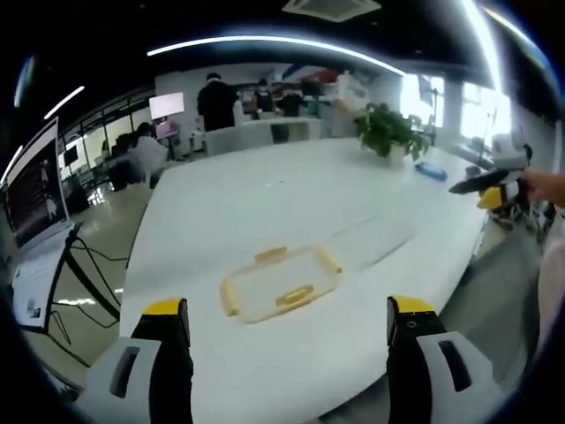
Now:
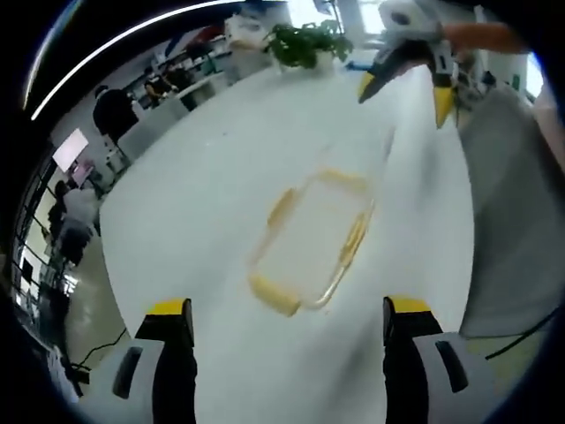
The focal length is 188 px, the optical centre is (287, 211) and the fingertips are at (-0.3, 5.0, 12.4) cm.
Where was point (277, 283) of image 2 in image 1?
[236, 294]
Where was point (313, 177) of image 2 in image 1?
[311, 248]
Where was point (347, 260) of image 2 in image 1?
[281, 308]
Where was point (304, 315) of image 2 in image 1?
[235, 321]
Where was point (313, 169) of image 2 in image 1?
[318, 242]
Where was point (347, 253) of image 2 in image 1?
[283, 304]
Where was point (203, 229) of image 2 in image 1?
[221, 237]
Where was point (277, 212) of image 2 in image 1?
[267, 255]
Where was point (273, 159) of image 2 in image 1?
[296, 220]
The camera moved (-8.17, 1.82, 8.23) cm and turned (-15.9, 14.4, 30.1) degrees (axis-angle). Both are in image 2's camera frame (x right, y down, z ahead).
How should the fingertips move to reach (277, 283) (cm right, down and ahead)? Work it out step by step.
In image 1: (236, 294)
Lens distortion: small
Without the rotation = (236, 294) rotated by (15.9, -14.4, -30.1) degrees = (227, 268)
Disparity in x = 227 - 277 = -50 px
Pixels from centre = 227 - 287 = -60 px
Depth = (focal length · move right - pixels from centre · move ahead) / disparity = (188 · (-8.17) - (-60) · 8.23) / (-50) = (-1535.96 - (-493.8)) / (-50) = -1042.16 / (-50) = 20.8 cm
Right of the camera ≈ -1.3 cm
Down from the camera ≈ 8.3 cm
From the fingertips = (right, down, depth) - fingertips = (-1.3, 8.3, 20.8) - (-0.3, 5.0, 12.4) = (-1.0, 3.3, 8.4) cm
Would the fingertips close on that exact spot? no
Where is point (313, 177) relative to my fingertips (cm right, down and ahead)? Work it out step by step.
In image 1: (311, 248)
Lens distortion: small
Without the rotation = (311, 248) rotated by (15.9, -14.4, -30.1) degrees = (267, 193)
Disparity in x = 267 - 313 = -46 px
Pixels from centre = 267 - 287 = -20 px
Depth = (focal length · move right - pixels from centre · move ahead) / disparity = (188 · (-8.17) - (-20) · 8.23) / (-46) = (-1535.96 - (-164.6)) / (-46) = -1371.36 / (-46) = 29.8 cm
Right of the camera = (x - centre x) · depth / focal length = (313 - 287) · 29.8 / 188 = 4.1 cm
Down from the camera = (y - centre y) · depth / focal length = (177 - 211) · 29.8 / 188 = -5.4 cm
From the fingertips = (right, down, depth) - fingertips = (4.1, -5.4, 29.8) - (-0.3, 5.0, 12.4) = (4.4, -10.4, 17.4) cm
Would the fingertips close on that exact spot? no
